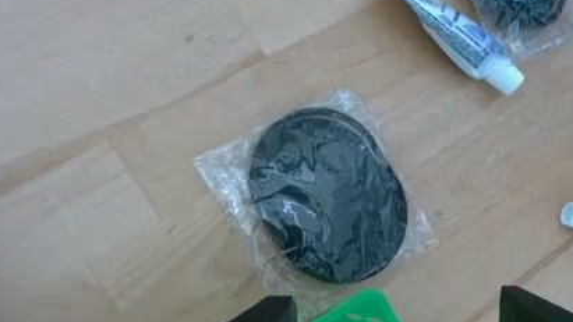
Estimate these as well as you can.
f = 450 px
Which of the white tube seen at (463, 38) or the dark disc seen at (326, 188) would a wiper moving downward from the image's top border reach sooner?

The white tube.

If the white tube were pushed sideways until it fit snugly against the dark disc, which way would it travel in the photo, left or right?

Left.

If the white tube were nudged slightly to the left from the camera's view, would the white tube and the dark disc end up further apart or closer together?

Closer together.

